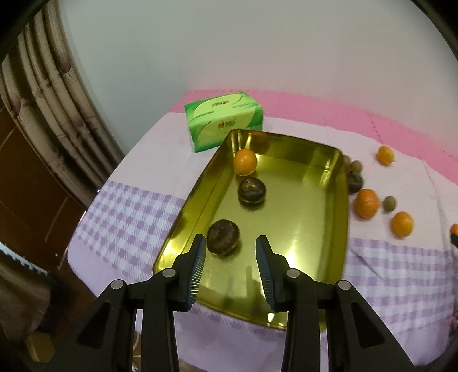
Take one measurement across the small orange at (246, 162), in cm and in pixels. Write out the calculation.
Physical span ~ 3.5 cm
Endpoints: (233, 162), (257, 162)
Apparent span = 257 - 233 = 24 px
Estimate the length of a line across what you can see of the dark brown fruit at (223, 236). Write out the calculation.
Physical span ~ 4.2 cm
Endpoints: (223, 219), (223, 256)
Apparent span = 256 - 219 = 37 px
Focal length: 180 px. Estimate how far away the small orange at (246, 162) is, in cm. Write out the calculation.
Depth = focal length * physical span / apparent span = 180 * 3.5 / 24 = 26.2 cm
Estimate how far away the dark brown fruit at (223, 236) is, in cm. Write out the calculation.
Depth = focal length * physical span / apparent span = 180 * 4.2 / 37 = 20.4 cm
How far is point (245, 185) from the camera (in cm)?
23.2
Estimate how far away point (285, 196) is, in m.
0.239
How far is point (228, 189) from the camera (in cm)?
25.7
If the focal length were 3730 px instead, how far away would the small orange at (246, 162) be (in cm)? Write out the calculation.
Depth = focal length * physical span / apparent span = 3730 * 3.5 / 24 = 544.0 cm
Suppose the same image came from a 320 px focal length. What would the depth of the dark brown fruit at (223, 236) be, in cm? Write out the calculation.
Depth = focal length * physical span / apparent span = 320 * 4.2 / 37 = 36.3 cm
